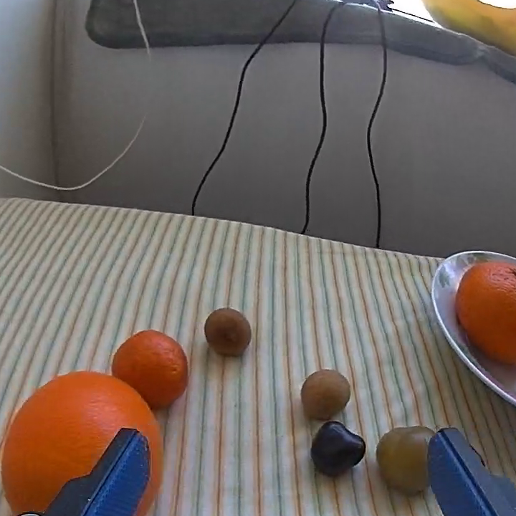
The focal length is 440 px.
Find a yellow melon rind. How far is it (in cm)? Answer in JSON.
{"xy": [484, 18], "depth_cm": 37.3}
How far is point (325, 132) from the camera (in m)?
0.445
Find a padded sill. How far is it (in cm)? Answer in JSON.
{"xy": [370, 18], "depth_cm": 37.1}
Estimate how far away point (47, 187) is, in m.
0.463
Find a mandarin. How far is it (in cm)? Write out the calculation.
Position in the image: (151, 366)
Edge pixels: (125, 341), (183, 392)
Apparent span = √((183 − 125)² + (392 − 341)²) = 77 px
Actual span ≈ 3.7 cm
Depth = focal length × actual span / apparent span = 440 × 3.7 / 77 = 21.1 cm
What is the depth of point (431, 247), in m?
0.563
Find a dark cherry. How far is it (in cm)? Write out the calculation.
Position in the image: (337, 448)
Edge pixels: (314, 436), (356, 466)
Apparent span = √((356 − 314)² + (466 − 436)²) = 52 px
Actual span ≈ 2.5 cm
Depth = focal length × actual span / apparent span = 440 × 2.5 / 52 = 21.2 cm
